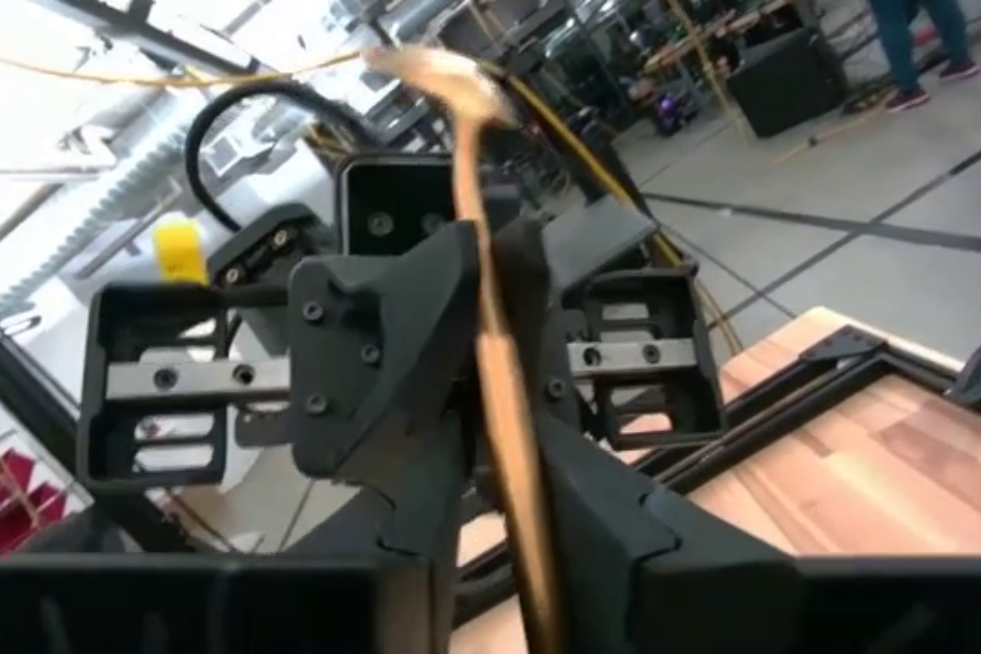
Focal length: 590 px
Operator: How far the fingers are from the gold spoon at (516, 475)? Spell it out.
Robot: Two centimetres.
